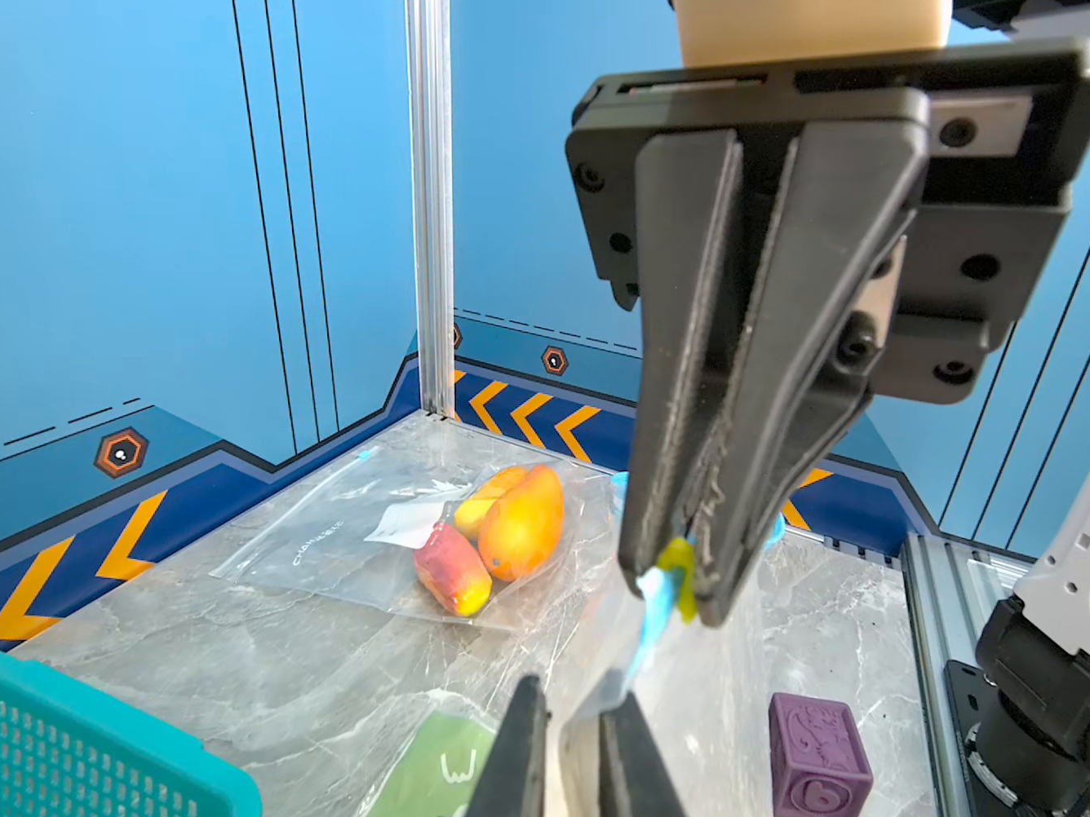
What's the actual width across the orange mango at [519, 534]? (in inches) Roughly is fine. About 3 in across.
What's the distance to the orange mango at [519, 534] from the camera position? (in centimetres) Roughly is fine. Maybe 54 cm.
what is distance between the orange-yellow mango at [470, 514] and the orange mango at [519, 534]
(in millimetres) Close to 80 mm.
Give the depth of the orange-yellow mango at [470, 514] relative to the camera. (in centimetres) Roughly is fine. Looks like 60 cm.
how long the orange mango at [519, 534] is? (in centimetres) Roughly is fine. Around 11 cm, longest side.
